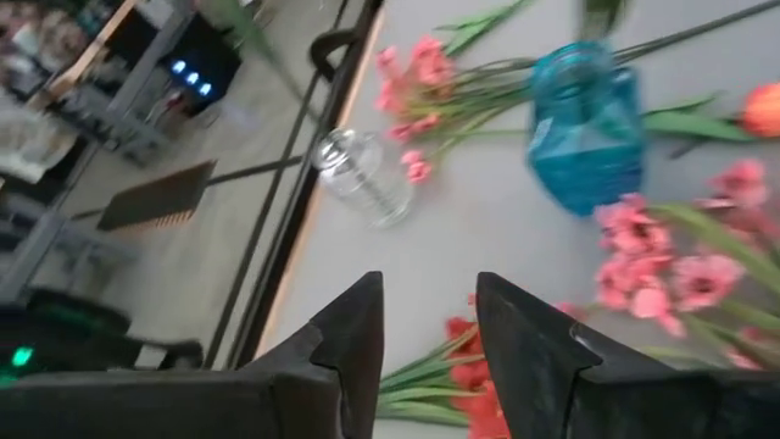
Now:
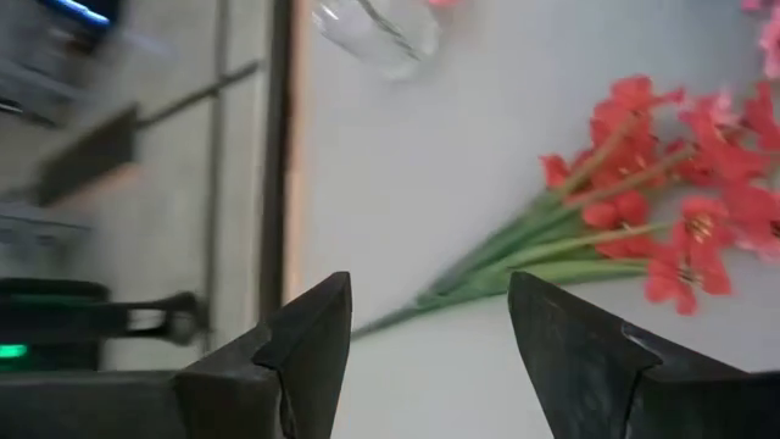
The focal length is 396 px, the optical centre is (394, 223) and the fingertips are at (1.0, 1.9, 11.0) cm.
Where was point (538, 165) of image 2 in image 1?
[442, 323]
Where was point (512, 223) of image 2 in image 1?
[414, 363]
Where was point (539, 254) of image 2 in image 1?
[419, 395]
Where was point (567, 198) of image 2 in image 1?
[449, 355]
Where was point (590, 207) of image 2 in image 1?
[458, 368]
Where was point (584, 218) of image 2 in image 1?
[452, 376]
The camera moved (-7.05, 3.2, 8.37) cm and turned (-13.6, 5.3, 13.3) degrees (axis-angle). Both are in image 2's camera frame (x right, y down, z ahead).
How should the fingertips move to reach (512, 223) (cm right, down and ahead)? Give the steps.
Match in image 1: (414, 363)
Lens distortion: small
Corrected for the turn = (414, 363) rotated by (13.6, -5.3, -13.3) degrees = (397, 261)
Shift in x = 397 − 512 = -115 px
Pixels from centre = 397 − 394 = 3 px
Depth = (focal length × move right − pixels from centre × move ahead) / shift = (396 × (-7.05) − 3 × 8.37) / (-115) = (-2791.8 − 25.11) / (-115) = -2816.91 / (-115) = 24.5 cm
Right of the camera = (x − centre x) × depth / focal length = (512 − 394) × 24.5 / 396 = 7.3 cm
Down from the camera = (y − centre y) × depth / focal length = (223 − 223) × 24.5 / 396 = 0.0 cm
Offset = (right, down, depth) − fingertips = (7.3, 0.0, 24.5) − (1.0, 1.9, 11.0) = (6.3, -1.9, 13.5) cm
Is that point where the fingertips would close? no
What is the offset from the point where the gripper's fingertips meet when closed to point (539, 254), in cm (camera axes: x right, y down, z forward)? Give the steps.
Match in image 1: (419, 395)
Lens distortion: small
Corrected for the turn = (419, 395) rotated by (13.6, -5.3, -13.3) degrees = (408, 287)
Shift in x = 408 − 539 = -131 px
Pixels from centre = 408 − 394 = 14 px
Depth = (focal length × move right − pixels from centre × move ahead) / shift = (396 × (-7.05) − 14 × 8.37) / (-131) = (-2791.8 − 117.18) / (-131) = -2908.98 / (-131) = 22.2 cm
Right of the camera = (x − centre x) × depth / focal length = (539 − 394) × 22.2 / 396 = 8.1 cm
Down from the camera = (y − centre y) × depth / focal length = (254 − 223) × 22.2 / 396 = 1.7 cm
Offset = (right, down, depth) − fingertips = (8.1, 1.7, 22.2) − (1.0, 1.9, 11.0) = (7.1, -0.2, 11.2) cm
Is that point where the fingertips would close? no
